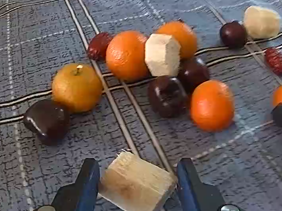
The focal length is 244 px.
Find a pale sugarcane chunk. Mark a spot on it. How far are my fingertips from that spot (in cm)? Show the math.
Where the fingertips would meet: pixel (137, 165), depth ≈ 13.1 cm
Pale sugarcane chunk: pixel (135, 185), depth ≈ 10.9 cm
Forward = object depth - fingertip depth = 10.9 - 13.1 = -2.2 cm
Right of the fingertips ≈ -0.1 cm
Down from the fingertips ≈ 0.4 cm
Total distance = sqrt(forward^2 + right^2 + down^2) = sqrt((-2.2)^2 + (-0.1)^2 + 0.4^2) = 2.2 cm
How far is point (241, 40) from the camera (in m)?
0.216
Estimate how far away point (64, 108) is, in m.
0.148
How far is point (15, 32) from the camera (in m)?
0.219
